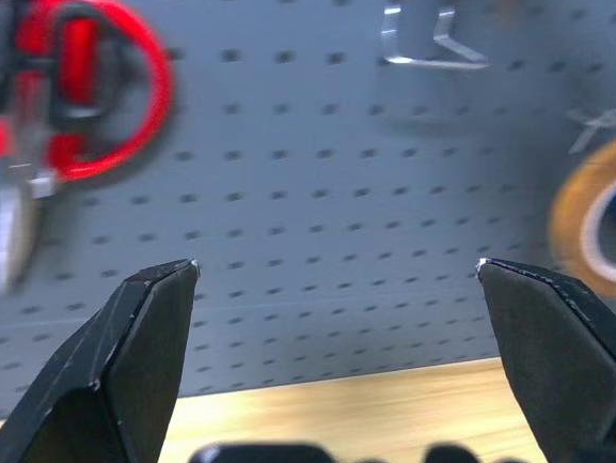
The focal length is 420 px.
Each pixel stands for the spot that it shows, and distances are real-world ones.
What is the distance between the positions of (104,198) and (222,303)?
97 mm

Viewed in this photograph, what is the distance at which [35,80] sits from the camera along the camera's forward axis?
0.162m

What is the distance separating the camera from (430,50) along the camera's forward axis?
8.16 inches

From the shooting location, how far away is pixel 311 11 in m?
0.189

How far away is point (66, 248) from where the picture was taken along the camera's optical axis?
0.736 ft

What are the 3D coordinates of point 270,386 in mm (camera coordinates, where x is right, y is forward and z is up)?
(-29, 327, -122)

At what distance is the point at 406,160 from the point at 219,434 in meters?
0.226

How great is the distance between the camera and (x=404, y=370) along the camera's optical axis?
0.351 metres

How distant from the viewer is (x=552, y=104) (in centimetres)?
23.6

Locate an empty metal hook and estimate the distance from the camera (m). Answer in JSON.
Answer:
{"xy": [429, 63], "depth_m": 0.211}

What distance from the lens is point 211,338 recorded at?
0.929ft

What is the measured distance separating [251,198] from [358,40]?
0.096 m

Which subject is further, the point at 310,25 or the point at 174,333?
the point at 310,25

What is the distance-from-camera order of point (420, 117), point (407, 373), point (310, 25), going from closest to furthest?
point (310, 25)
point (420, 117)
point (407, 373)

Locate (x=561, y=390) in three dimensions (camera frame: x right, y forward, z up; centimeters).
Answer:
(4.5, 7.4, -2.8)

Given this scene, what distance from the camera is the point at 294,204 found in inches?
9.44

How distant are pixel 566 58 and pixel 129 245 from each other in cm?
25.7

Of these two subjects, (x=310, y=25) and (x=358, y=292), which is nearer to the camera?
(x=310, y=25)
